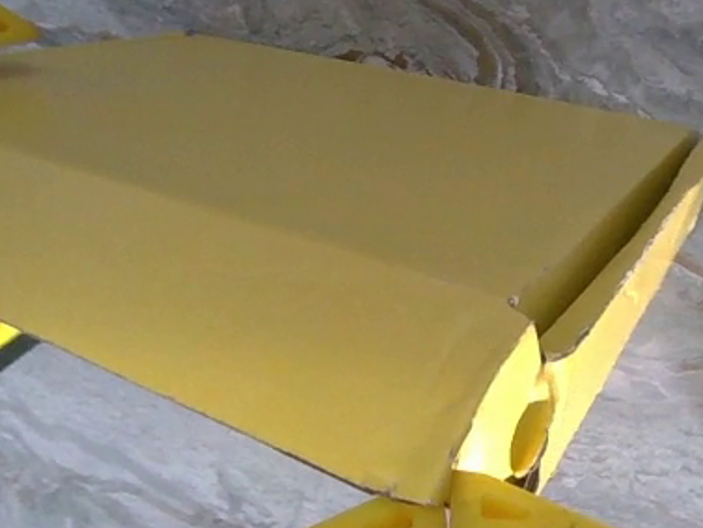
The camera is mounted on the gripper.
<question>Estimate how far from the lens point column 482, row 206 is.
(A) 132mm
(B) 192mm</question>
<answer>A</answer>
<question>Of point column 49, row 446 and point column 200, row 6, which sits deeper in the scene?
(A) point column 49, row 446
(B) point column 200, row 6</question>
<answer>A</answer>
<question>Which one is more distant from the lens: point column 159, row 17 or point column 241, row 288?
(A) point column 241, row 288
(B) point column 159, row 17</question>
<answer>B</answer>
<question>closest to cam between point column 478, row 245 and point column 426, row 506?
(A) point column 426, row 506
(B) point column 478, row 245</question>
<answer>A</answer>
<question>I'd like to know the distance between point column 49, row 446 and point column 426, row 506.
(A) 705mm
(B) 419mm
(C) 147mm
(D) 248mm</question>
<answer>B</answer>
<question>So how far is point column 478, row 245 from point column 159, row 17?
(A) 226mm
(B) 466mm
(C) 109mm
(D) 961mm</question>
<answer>A</answer>
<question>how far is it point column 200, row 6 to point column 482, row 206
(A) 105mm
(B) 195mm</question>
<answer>B</answer>
